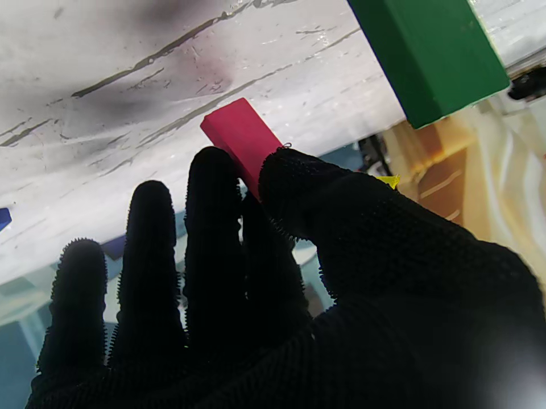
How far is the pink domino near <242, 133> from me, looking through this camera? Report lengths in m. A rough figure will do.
~0.11 metres
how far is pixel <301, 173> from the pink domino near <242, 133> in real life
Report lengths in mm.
~37 millimetres
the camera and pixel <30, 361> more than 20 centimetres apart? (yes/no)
yes
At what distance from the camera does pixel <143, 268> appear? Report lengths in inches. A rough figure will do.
~4 inches
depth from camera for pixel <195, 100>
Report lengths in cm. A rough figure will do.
~10 centimetres
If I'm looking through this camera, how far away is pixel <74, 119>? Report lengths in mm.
~77 millimetres
